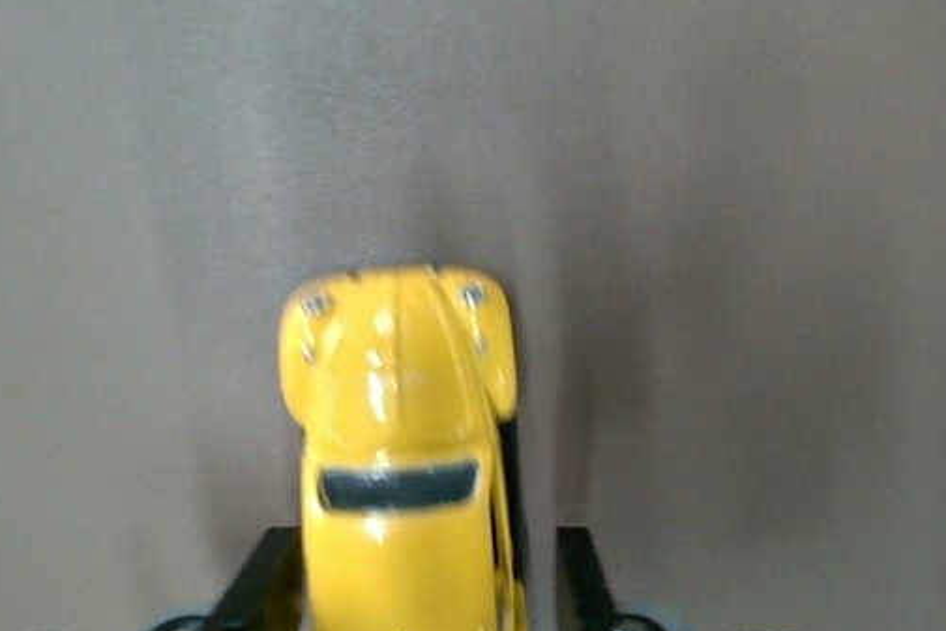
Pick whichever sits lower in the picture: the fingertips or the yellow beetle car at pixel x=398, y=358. The fingertips.
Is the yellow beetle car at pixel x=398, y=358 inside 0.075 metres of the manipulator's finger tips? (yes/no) Yes.
